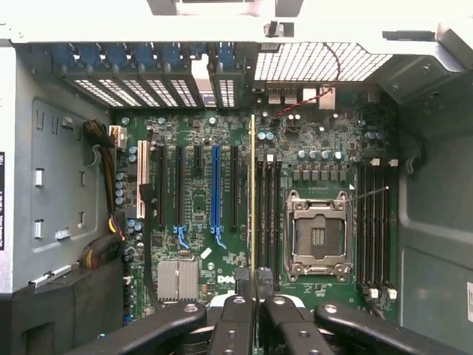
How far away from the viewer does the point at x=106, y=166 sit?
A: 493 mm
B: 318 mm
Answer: B: 318 mm
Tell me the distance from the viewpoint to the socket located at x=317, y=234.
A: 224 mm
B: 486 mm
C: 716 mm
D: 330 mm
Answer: D: 330 mm
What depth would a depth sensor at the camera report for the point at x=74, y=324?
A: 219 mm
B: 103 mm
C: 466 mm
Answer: A: 219 mm
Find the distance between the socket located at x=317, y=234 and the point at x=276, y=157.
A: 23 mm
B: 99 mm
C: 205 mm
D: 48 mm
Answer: B: 99 mm
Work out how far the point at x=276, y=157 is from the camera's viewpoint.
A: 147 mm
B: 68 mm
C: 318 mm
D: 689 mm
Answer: C: 318 mm
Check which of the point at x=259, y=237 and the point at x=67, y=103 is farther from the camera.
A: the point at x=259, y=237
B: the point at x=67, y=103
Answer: A: the point at x=259, y=237
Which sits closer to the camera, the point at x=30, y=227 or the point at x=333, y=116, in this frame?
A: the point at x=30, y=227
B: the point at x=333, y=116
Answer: A: the point at x=30, y=227
